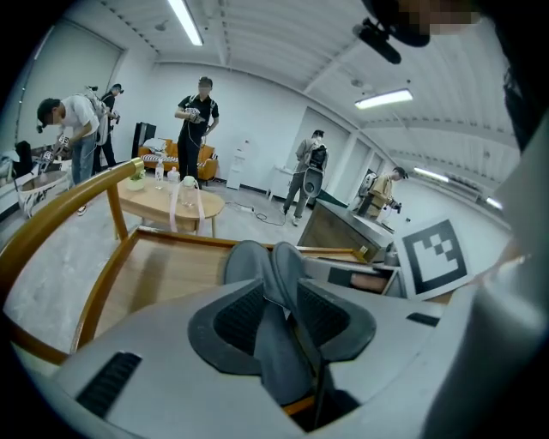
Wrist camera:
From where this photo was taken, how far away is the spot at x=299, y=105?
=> ~2.5 m
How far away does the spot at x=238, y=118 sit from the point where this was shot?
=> ~2.4 m
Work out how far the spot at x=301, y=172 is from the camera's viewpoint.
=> ~2.1 m
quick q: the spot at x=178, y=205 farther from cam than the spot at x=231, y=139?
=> No
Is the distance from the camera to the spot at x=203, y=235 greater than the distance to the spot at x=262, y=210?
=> No
